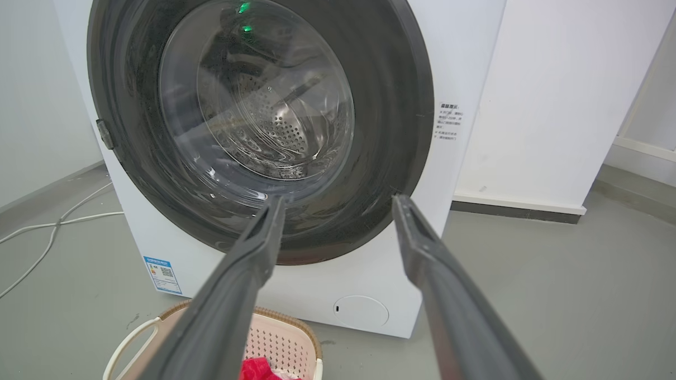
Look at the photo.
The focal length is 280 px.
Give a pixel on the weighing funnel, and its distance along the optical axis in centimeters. No weighing funnel in this image.
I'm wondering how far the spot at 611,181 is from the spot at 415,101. 150.0 centimetres.
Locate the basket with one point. 282,338
